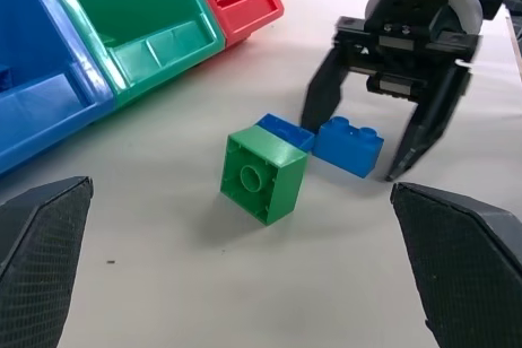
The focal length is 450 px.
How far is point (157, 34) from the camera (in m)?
0.243
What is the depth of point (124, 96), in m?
0.208
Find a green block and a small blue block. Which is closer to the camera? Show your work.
Green block: pixel (263, 171), depth ≈ 18.2 cm
Small blue block: pixel (351, 148), depth ≈ 22.3 cm
Depths: 18.2 < 22.3
Closer to the camera: green block
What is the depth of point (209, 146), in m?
0.238
